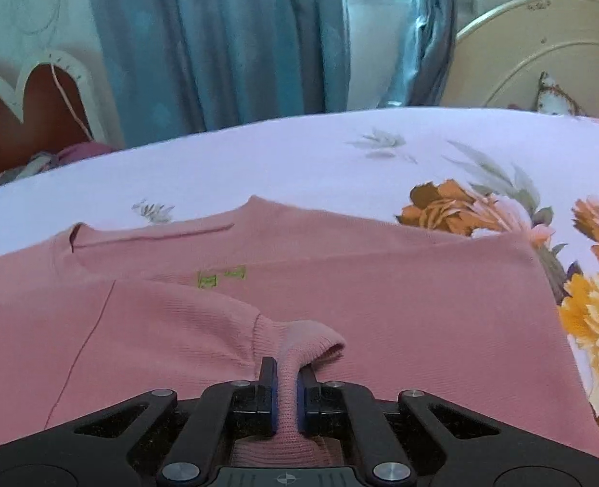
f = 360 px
(1) Out of the surface at (303,189) and the surface at (444,31), which one is the farther away?
Solution: The surface at (444,31)
(2) farther from camera: the surface at (541,188) than the surface at (417,44)? Yes or no?
Solution: No
(3) the surface at (473,395) vs the surface at (413,205), which is further away
Solution: The surface at (413,205)
(4) What depth does the camera see the surface at (135,208) at?
Solution: 31.0 centimeters
